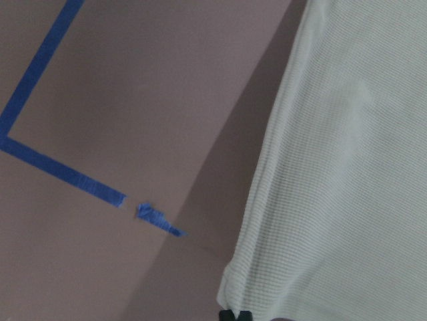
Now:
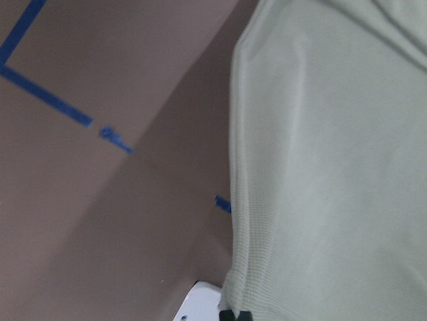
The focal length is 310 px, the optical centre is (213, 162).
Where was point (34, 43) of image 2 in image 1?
[43, 103]
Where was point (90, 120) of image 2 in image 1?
[122, 196]
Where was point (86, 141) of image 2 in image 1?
[118, 226]
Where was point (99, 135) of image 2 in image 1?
[136, 216]
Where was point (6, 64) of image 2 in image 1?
[8, 135]
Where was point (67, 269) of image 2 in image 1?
out of view
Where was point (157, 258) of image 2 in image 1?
out of view
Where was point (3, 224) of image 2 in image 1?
out of view
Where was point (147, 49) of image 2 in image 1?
[190, 91]
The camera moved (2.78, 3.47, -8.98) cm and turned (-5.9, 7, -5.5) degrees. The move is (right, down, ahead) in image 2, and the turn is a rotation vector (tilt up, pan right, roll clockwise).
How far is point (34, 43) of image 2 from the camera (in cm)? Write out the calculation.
In image 1: (43, 103)
Lens distortion: small
Without the rotation = (43, 103) rotated by (5.9, -7, 5.5) degrees = (-7, 43)
Parallax in x = -7 - 34 = -41 px
Pixels from centre = -7 - 213 = -220 px
Depth = (focal length * move right - pixels from centre * move ahead) / parallax = (310 * 2.78 - (-220) * (-8.98)) / (-41) = (861.8 - 1975.6) / (-41) = -1113.8 / (-41) = 27.2 cm
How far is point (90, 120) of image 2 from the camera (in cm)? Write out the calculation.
In image 1: (122, 196)
Lens distortion: small
Without the rotation = (122, 196) rotated by (5.9, -7, 5.5) degrees = (78, 154)
Parallax in y = 154 - 120 = 34 px
Pixels from centre = 154 - 162 = -8 px
Depth = (focal length * move down - pixels from centre * move ahead) / parallax = (310 * 3.47 - (-8) * (-8.98)) / 34 = (1075.7 - 71.84) / 34 = 1003.86 / 34 = 29.5 cm
